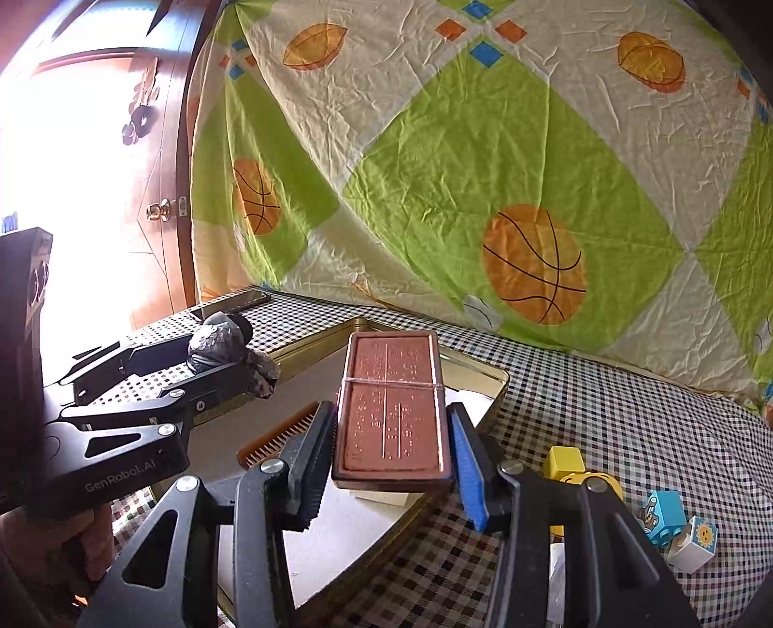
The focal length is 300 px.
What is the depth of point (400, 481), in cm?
9.2
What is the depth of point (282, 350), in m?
0.286
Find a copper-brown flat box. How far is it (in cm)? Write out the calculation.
Pixel: (393, 406)
Endpoints: (339, 412), (445, 412)
Span in the image = 445 − 339 = 106 px
True span ≈ 4.1 cm
Depth = focal length × true span / span in the image = 300 × 4.1 / 106 = 11.6 cm
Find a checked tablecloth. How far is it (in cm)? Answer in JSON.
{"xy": [604, 401], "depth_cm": 29.7}
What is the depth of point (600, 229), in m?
0.298
